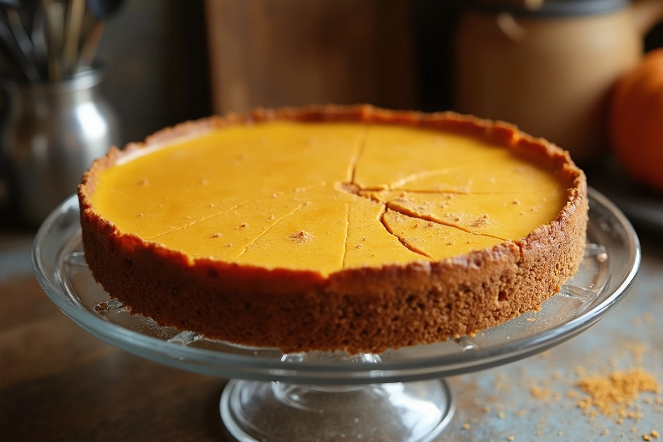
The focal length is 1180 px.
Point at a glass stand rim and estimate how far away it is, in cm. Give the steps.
Pixel: (390, 369)
Endpoints: (69, 314), (622, 295)
Span in the image = √((622 - 69)² + (314 - 295)²) = 553 px
Real span ≈ 24.6 cm
Distance from the camera = focal length · real span / span in the image = 1180 · 24.6 / 553 = 52.5 cm
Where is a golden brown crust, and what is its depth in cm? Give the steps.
Pixel: (341, 292)
Endpoints: (94, 276), (583, 248)
Span in the image = √((583 - 94)² + (276 - 248)²) = 490 px
Real span ≈ 21.9 cm
Distance from the camera = focal length · real span / span in the image = 1180 · 21.9 / 490 = 52.7 cm
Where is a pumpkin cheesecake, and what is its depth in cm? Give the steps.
Pixel: (332, 225)
Endpoints: (82, 229), (583, 225)
Span in the image = √((583 - 82)² + (229 - 225)²) = 501 px
Real span ≈ 24.2 cm
Distance from the camera = focal length · real span / span in the image = 1180 · 24.2 / 501 = 57.0 cm
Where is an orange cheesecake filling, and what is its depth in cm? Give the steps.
Pixel: (329, 194)
Endpoints: (93, 194), (564, 194)
Span in the image = 564 - 93 = 471 px
Real span ≈ 24.2 cm
Distance from the camera = focal length · real span / span in the image = 1180 · 24.2 / 471 = 60.6 cm
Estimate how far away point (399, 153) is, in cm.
66.9
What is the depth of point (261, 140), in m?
0.697
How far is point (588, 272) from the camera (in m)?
0.599
